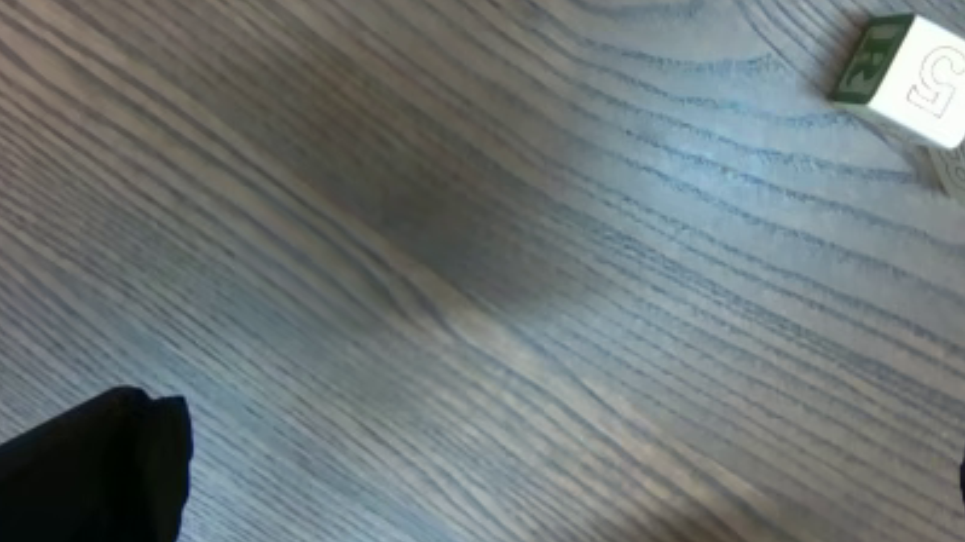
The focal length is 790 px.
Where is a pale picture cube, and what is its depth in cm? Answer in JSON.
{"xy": [917, 81], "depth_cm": 22.5}
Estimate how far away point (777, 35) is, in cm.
25.2
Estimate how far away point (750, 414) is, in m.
0.27
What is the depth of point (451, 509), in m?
0.26
